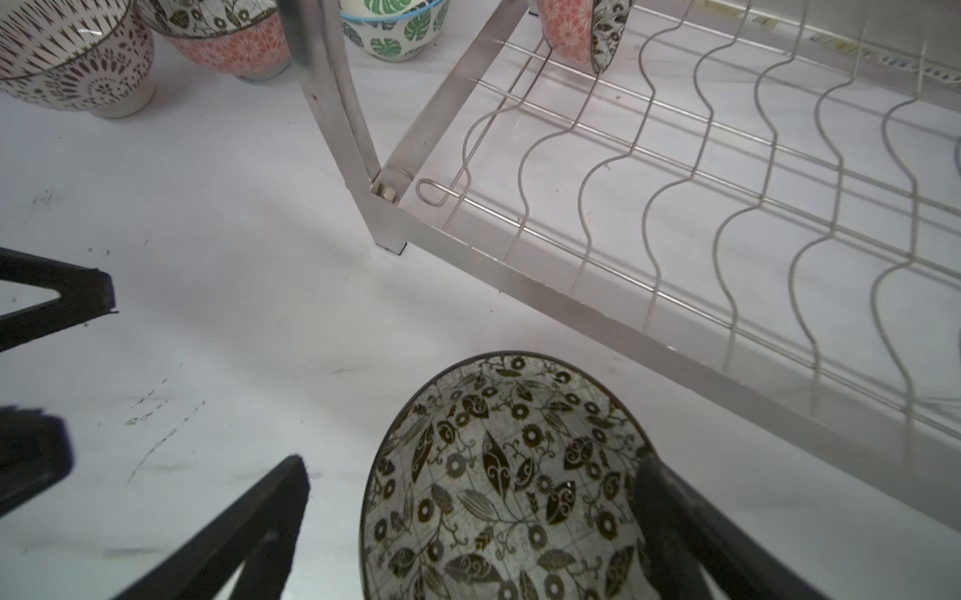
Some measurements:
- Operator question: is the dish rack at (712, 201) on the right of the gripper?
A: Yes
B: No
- A
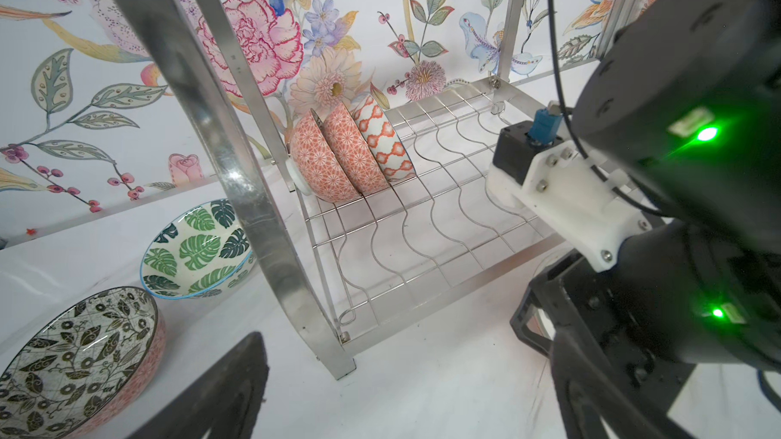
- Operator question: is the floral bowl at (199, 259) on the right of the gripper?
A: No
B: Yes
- A
